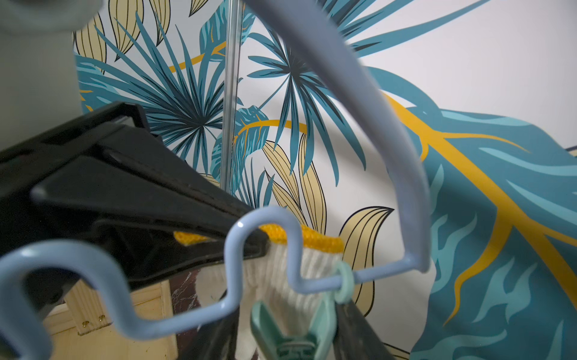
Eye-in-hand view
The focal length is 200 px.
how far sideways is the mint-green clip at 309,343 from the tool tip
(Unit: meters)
0.010 m to the right

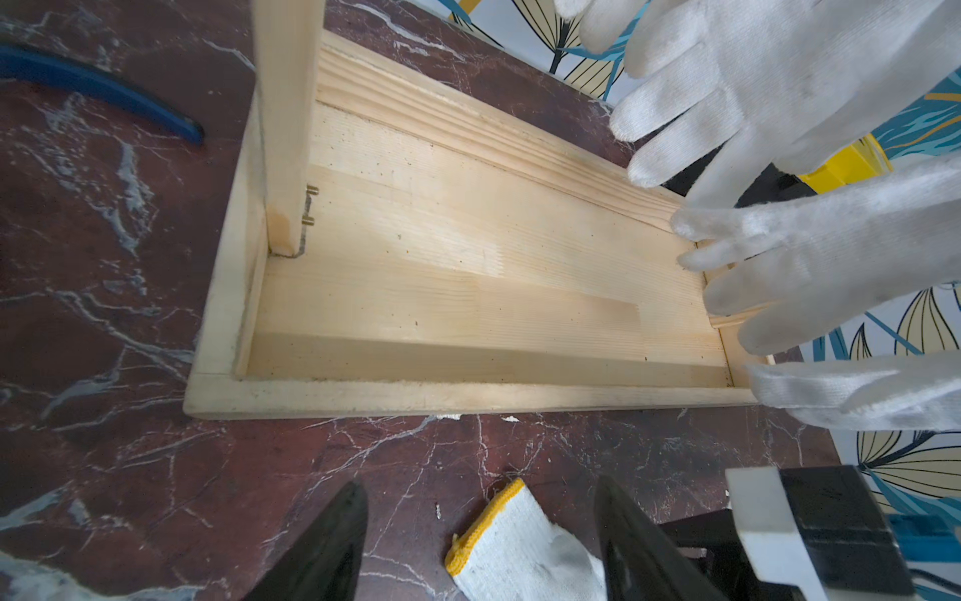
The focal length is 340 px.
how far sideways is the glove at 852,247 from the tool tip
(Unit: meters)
0.196 m to the right

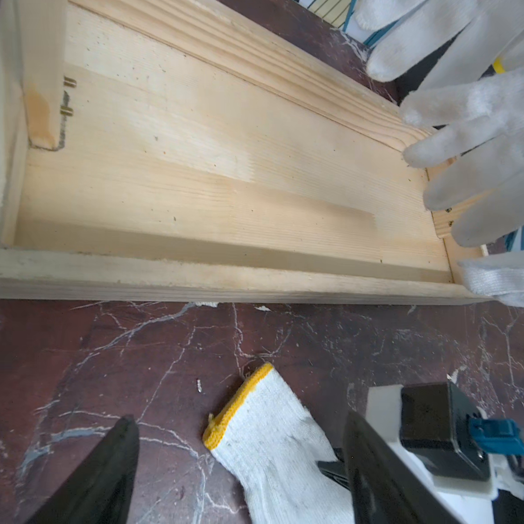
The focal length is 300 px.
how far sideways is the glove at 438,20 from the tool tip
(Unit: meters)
0.135 m to the right

